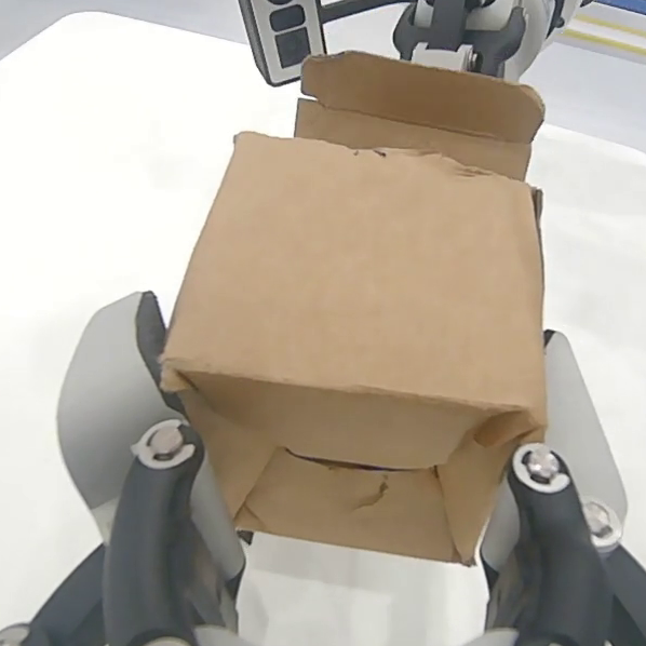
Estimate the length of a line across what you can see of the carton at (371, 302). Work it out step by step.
Actual span ~ 7.0 cm
Edge pixels: (187, 271), (542, 332)
Apparent span = sqrt((542 - 187)**2 + (332 - 271)**2) = 360 px
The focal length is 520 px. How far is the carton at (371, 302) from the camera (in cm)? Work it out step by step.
Distance from the camera = focal length * actual span / apparent span = 520 * 7.0 / 360 = 10.1 cm
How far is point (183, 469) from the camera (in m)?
0.084
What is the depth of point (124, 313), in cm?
10.5
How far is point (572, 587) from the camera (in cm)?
7.2
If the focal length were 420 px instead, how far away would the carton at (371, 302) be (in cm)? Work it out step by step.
Distance from the camera = focal length * actual span / apparent span = 420 * 7.0 / 360 = 8.2 cm
